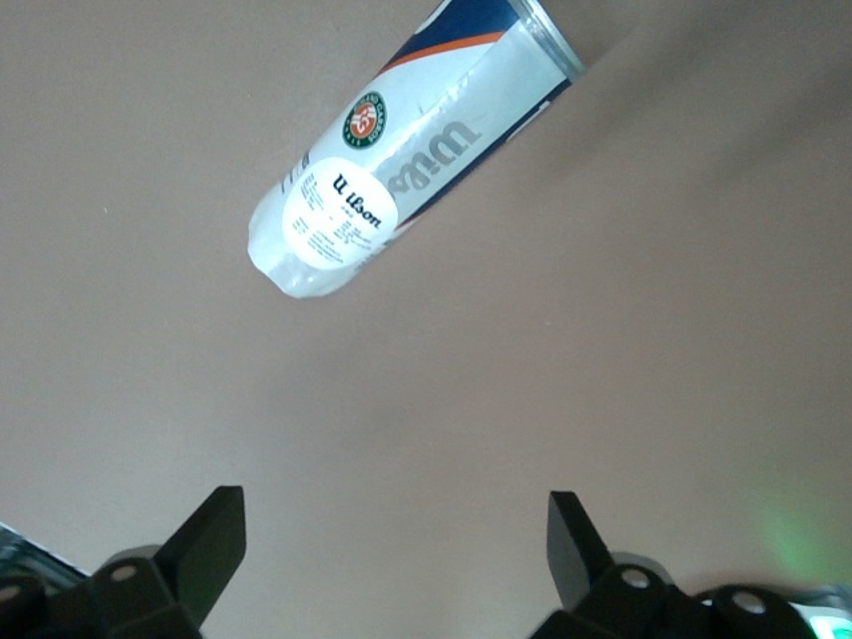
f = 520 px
The can @ (486, 63): nearer than 13 cm to the end effector's fingertips? (Y/N) N
